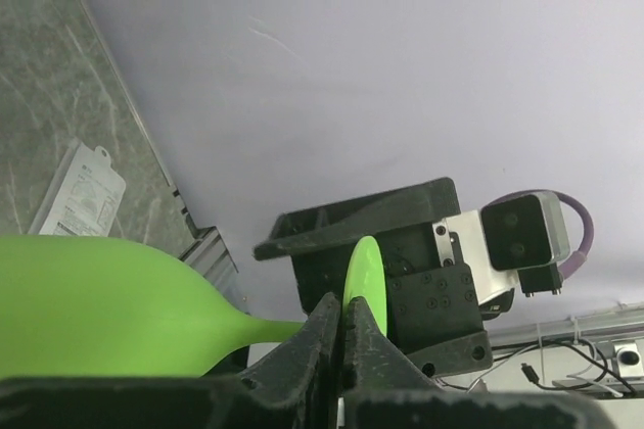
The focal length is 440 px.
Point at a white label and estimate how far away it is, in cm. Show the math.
Pixel: (81, 215)
Edge pixels: (60, 186), (116, 211)
Apparent size = sqrt((116 - 60)**2 + (211 - 186)**2) = 61 px
Physical size ~ 6.6 cm
Distance from the camera = focal length * physical size / apparent size = 440 * 6.6 / 61 = 47.6 cm
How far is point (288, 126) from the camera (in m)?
0.634
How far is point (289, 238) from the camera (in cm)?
18.6
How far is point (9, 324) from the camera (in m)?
0.149
